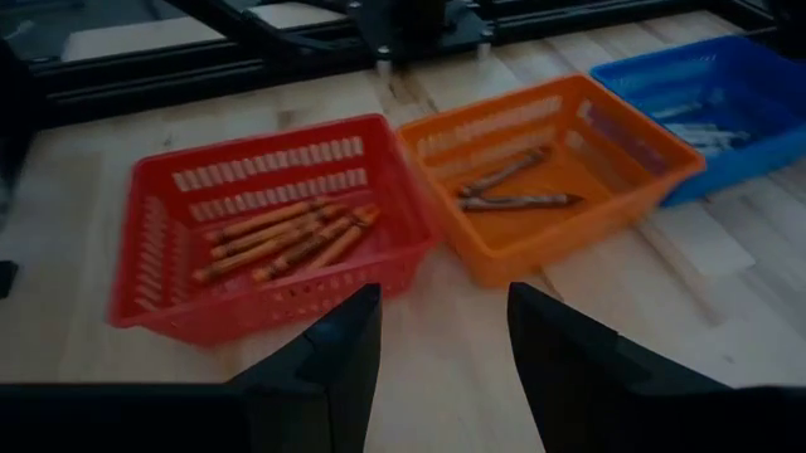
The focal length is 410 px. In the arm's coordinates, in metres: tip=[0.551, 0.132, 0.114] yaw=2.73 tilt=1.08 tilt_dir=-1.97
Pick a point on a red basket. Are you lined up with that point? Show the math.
Red basket: at (208, 186)
Spot straight below the gripper: (435, 425)
Gap right in the image ≈ -0.138 m
Gap up in the image ≈ 0.129 m
Image right, in the arm's axes = (cos(yaw), sin(yaw)) = (cos(2.73), sin(2.73)) = (-0.916, 0.400)
Image up, in the arm's axes = (-sin(yaw), cos(yaw)) = (-0.400, -0.916)
Move = gap right · image right + gap up · image up = -0.138 · (-0.916, 0.400) + 0.129 · (-0.400, -0.916) = (0.075, -0.173) m
Goal = tip + move = (0.551, 0.132) + (0.075, -0.173) = (0.626, -0.041) m
Distance to move = √(0.075² + (-0.173)²) = 0.189 m
Lined up (within 0.02 m)? 0.189 ≥ 0.02, so no
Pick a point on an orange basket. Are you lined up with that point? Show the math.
Orange basket: at (617, 162)
Spot straight below the gripper: (435, 425)
Gap right in the image ≈ 0.131 m
Gap up in the image ≈ 0.160 m
Image right, in the arm's axes = (cos(yaw), sin(yaw)) = (cos(2.73), sin(2.73)) = (-0.916, 0.400)
Image up, in the arm's axes = (-sin(yaw), cos(yaw)) = (-0.400, -0.916)
Move = gap right · image right + gap up · image up = 0.131 · (-0.916, 0.400) + 0.160 · (-0.400, -0.916) = (-0.184, -0.094) m
Goal = tip + move = (0.551, 0.132) + (-0.184, -0.094) = (0.367, 0.038) m
Distance to move = √((-0.184)² + (-0.094)²) = 0.207 m
Lined up (within 0.02 m)? 0.207 ≥ 0.02, so no
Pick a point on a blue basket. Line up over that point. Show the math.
Blue basket: at (718, 87)
Spot straight below the gripper: (435, 425)
Gap right in the image ≈ 0.256 m
Gap up in the image ≈ 0.264 m
Image right, in the arm's axes = (cos(yaw), sin(yaw)) = (cos(2.73), sin(2.73)) = (-0.916, 0.400)
Image up, in the arm's axes = (-sin(yaw), cos(yaw)) = (-0.400, -0.916)
Move = gap right · image right + gap up · image up = 0.256 · (-0.916, 0.400) + 0.264 · (-0.400, -0.916) = (-0.340, -0.139) m
Goal = tip + move = (0.551, 0.132) + (-0.340, -0.139) = (0.211, -0.007) m
Distance to move = √((-0.340)² + (-0.139)²) = 0.367 m
Lined up before the move (within 0.02 m)? 0.367 ≥ 0.02, so no
